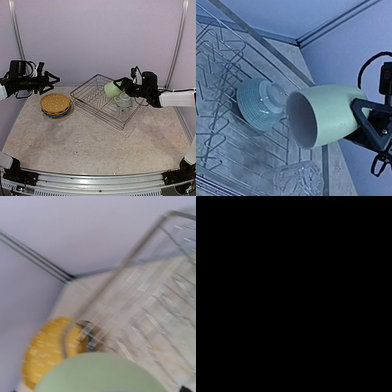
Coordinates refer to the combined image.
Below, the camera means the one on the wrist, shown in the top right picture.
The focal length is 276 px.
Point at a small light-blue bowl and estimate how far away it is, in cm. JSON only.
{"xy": [260, 103], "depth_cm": 50.4}
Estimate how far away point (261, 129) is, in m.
0.54
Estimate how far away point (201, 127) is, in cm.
46.8
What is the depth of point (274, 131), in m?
0.62
